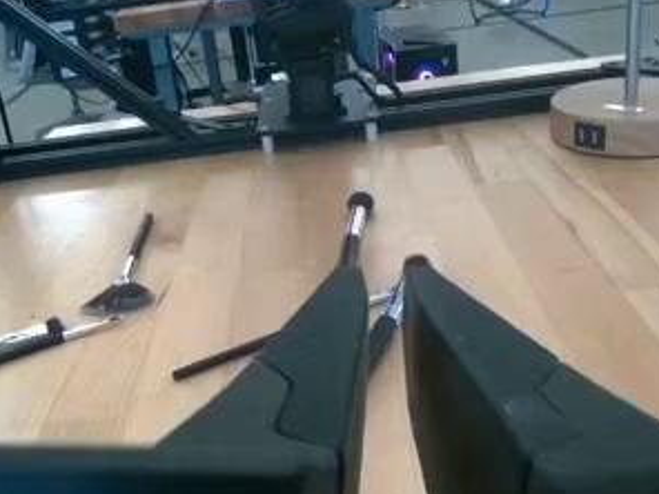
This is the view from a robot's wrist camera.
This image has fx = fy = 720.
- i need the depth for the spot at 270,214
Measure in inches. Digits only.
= 18.3
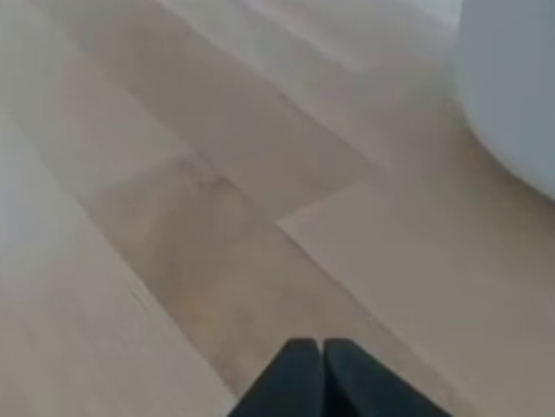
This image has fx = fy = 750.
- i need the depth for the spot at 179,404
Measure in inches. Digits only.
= 6.5
